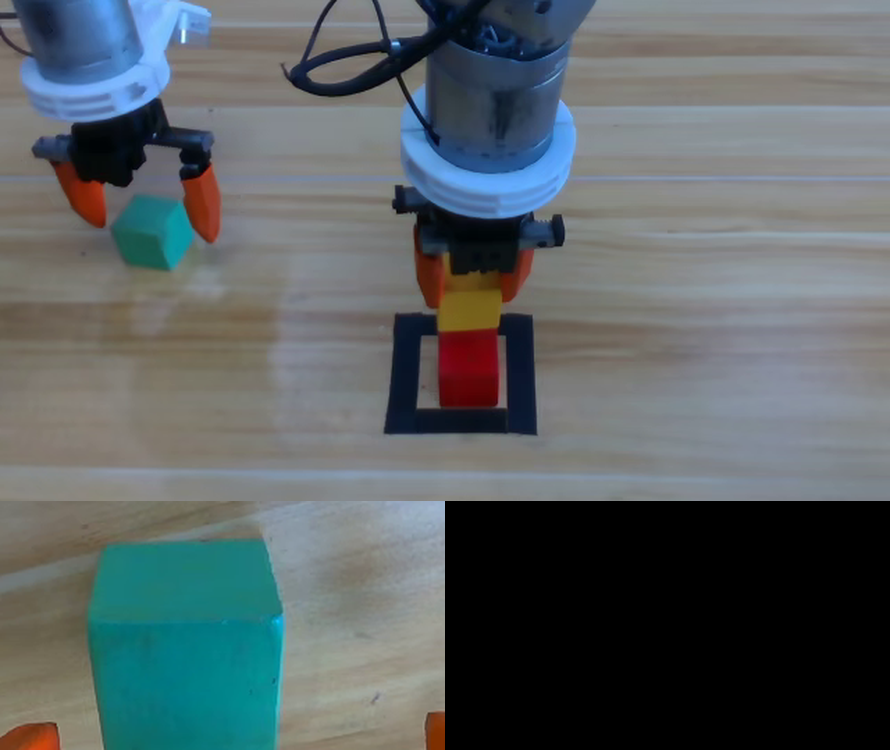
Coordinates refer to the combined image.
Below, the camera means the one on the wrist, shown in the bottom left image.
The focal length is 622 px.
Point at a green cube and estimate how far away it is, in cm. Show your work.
Location: (185, 653)
Edge pixels: (90, 657), (282, 651)
Span in pixels = sqrt((282 - 90)^2 + (657 - 651)^2) = 192 px
True span ≈ 3.9 cm
Distance from the camera = focal length * true span / span in pixels = 622 * 3.9 / 192 = 12.6 cm
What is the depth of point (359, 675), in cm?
18.3
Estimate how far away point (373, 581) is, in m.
0.164
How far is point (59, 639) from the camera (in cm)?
17.2
